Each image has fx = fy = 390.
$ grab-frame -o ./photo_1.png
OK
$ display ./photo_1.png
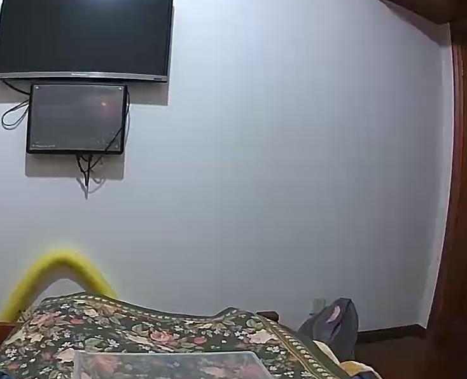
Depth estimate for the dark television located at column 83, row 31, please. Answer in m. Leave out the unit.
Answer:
1.44
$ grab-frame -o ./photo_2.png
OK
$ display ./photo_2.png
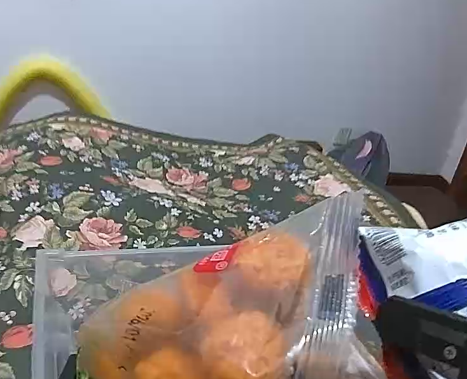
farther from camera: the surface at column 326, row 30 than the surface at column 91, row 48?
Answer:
yes
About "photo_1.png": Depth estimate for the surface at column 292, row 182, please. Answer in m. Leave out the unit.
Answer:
1.89
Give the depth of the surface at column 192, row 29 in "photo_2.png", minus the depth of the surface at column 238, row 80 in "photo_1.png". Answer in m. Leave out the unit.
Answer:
-0.44
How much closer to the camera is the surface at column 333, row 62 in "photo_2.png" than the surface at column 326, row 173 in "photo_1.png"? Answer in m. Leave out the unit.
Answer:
0.38
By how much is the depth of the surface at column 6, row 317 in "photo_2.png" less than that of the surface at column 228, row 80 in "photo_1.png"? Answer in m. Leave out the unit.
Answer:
1.50
